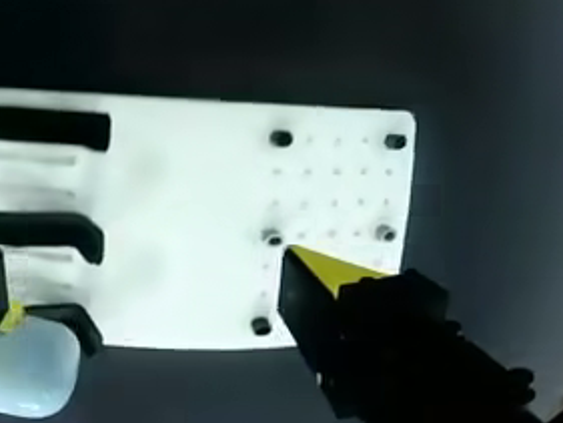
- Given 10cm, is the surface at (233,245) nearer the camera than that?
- nope
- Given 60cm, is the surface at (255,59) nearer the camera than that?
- yep
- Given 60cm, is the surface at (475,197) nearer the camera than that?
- yep
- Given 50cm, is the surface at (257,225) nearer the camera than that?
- yep
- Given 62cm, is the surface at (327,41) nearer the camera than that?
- yep
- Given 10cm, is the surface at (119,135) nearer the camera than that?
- nope
